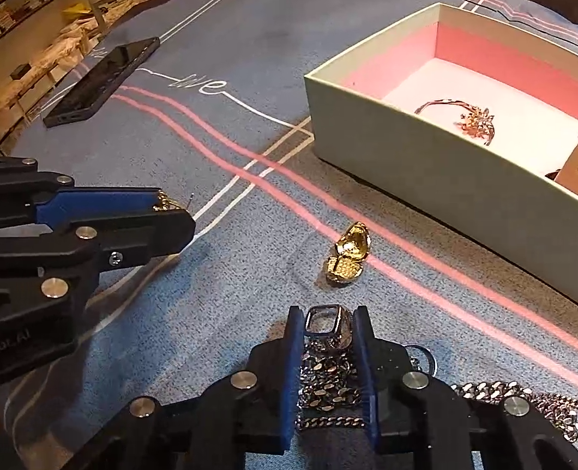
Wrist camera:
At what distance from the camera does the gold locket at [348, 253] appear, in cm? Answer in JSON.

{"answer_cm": 14.0}

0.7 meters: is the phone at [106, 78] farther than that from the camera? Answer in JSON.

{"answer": false}

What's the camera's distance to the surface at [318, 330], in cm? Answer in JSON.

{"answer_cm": 11.7}

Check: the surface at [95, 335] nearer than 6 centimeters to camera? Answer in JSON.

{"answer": false}

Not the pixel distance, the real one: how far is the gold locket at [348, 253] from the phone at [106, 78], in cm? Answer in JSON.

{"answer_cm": 31.7}

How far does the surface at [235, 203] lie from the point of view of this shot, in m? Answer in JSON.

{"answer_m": 0.168}

